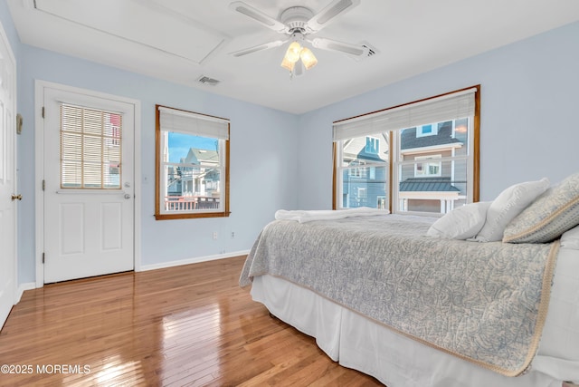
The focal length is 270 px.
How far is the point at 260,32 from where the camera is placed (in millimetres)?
2395

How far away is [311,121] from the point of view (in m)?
4.72

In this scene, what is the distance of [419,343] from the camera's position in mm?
1210

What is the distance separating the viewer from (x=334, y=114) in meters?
4.30

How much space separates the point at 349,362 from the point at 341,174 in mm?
3139

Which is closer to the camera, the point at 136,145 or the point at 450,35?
the point at 450,35

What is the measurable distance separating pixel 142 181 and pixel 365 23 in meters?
3.02

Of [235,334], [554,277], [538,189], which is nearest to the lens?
[554,277]

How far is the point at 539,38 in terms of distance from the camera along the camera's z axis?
2398 mm

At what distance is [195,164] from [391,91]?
289 centimetres

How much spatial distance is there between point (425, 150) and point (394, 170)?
1.46 feet

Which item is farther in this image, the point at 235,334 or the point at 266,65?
the point at 266,65

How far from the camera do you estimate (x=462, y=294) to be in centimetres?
108

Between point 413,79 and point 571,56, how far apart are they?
1360mm

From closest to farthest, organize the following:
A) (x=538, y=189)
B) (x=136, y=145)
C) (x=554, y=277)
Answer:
(x=554, y=277), (x=538, y=189), (x=136, y=145)

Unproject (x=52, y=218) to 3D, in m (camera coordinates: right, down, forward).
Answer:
(-2.51, 0.27, 2.82)

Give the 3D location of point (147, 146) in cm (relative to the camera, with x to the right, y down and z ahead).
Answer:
(-180, -60, 339)

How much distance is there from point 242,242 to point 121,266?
1.64 meters

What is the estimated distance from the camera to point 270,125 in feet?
15.0

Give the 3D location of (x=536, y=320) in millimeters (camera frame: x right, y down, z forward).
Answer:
(830, 426, 895)

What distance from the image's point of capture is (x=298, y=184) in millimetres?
4969

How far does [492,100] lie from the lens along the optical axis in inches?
106

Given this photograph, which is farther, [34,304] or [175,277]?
[175,277]
